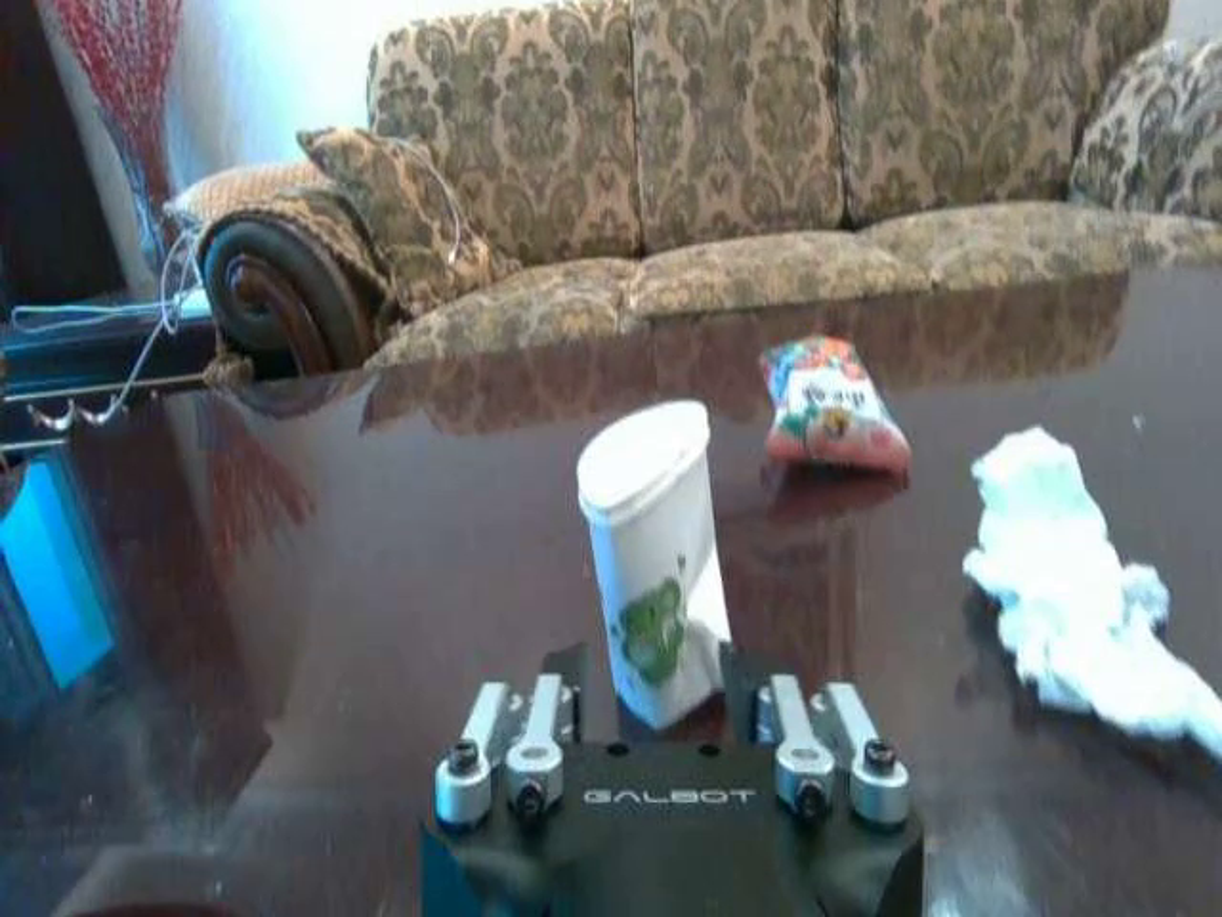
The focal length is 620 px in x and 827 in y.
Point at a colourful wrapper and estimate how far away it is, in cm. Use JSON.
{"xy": [833, 419], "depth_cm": 40.6}
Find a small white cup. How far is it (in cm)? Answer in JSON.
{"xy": [669, 660], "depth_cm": 25.0}
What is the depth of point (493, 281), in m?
1.527
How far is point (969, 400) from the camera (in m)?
0.482
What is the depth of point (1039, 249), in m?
1.087
